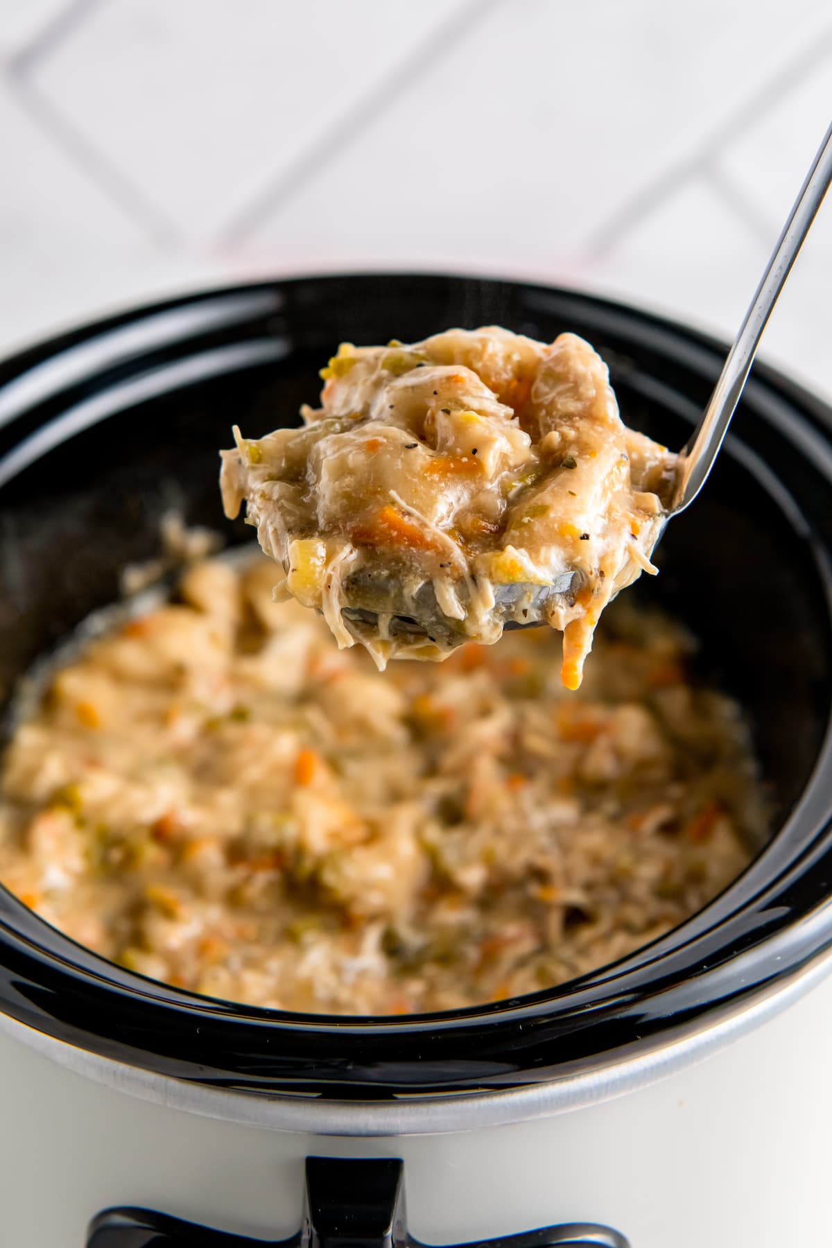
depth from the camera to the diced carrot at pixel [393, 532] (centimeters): 46.1
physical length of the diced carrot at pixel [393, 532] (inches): 0.7
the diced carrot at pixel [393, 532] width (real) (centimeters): 0.8
